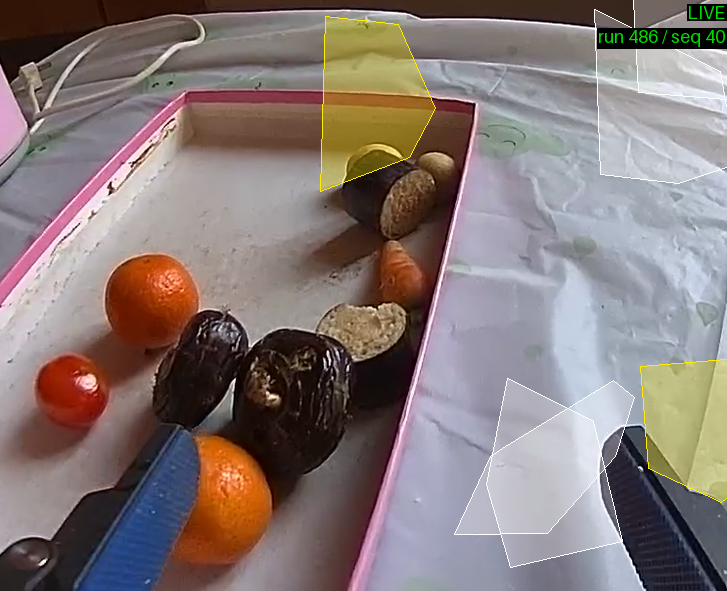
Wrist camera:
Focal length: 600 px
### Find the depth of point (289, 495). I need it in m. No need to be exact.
Approx. 0.19 m

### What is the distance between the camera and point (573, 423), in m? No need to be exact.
Approx. 0.20 m

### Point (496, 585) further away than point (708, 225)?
No

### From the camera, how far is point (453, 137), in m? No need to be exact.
Approx. 0.32 m

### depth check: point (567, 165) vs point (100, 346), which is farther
Point (567, 165)

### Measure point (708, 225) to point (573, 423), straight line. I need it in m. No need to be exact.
Approx. 0.14 m

